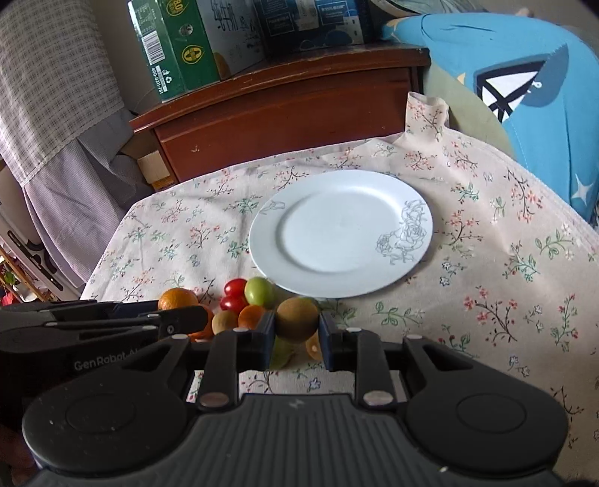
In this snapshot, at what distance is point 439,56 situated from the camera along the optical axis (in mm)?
266

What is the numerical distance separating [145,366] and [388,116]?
17.87 inches

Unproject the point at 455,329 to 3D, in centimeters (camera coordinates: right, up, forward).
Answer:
(12.9, -6.3, 19.3)

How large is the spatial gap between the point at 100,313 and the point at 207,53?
0.36 m

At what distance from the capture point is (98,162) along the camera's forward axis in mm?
500

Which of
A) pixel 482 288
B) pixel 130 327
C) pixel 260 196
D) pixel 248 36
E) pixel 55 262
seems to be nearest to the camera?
pixel 130 327

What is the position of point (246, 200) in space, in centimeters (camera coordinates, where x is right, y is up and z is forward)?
(-7.1, 7.5, 39.4)

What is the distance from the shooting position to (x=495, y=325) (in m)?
0.18

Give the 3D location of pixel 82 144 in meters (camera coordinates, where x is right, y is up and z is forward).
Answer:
(-0.488, 0.245, 0.462)

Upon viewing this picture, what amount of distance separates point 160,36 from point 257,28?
310 millimetres

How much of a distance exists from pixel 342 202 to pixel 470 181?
17.4cm

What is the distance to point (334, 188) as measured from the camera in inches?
14.10

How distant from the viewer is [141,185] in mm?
605

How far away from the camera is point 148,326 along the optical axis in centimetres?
11.7

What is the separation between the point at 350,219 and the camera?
313 millimetres

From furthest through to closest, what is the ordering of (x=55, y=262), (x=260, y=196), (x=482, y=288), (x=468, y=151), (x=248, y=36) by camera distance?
1. (x=55, y=262)
2. (x=248, y=36)
3. (x=260, y=196)
4. (x=468, y=151)
5. (x=482, y=288)

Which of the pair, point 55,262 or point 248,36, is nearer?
point 248,36

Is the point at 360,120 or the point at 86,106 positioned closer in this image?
the point at 360,120

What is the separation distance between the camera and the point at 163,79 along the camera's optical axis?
0.33 m

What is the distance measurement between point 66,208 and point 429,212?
75.2 centimetres

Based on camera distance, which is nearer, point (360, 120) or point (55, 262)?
point (360, 120)

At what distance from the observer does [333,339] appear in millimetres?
102

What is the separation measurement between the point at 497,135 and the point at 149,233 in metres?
0.49
